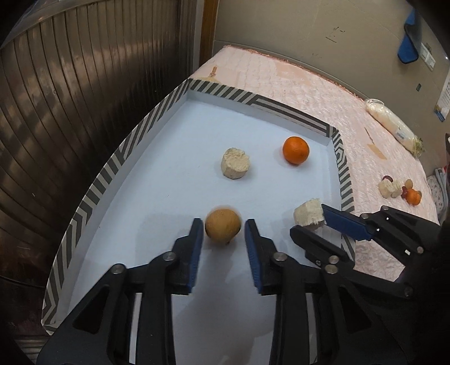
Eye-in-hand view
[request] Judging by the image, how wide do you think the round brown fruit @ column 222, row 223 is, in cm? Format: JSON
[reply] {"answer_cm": 2.3}
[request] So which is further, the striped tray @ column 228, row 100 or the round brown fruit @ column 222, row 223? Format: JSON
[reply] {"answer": "striped tray"}
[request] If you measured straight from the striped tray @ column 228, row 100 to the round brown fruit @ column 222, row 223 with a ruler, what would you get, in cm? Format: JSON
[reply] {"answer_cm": 17.5}
